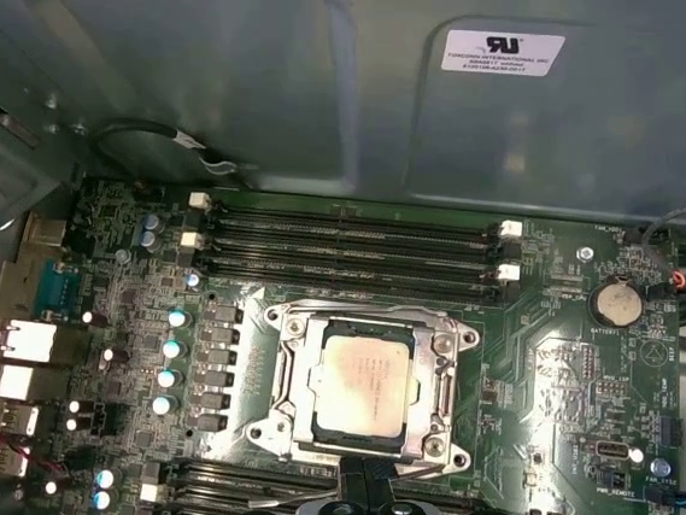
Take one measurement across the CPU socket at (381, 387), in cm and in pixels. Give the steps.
Actual size ≈ 8.3 cm
Edge pixels: (275, 379), (454, 393)
Size in pixels = √((454 - 275)² + (393 - 379)²) = 180 px
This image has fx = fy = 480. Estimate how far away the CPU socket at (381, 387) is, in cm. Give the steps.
Depth = focal length · actual size / size in pixels = 480 · 8.3 / 180 = 22.1 cm
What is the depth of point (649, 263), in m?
0.229
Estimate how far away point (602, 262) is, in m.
0.231
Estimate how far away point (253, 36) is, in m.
0.142
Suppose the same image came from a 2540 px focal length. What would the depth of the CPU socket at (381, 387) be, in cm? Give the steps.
Depth = focal length · actual size / size in pixels = 2540 · 8.3 / 180 = 117.1 cm
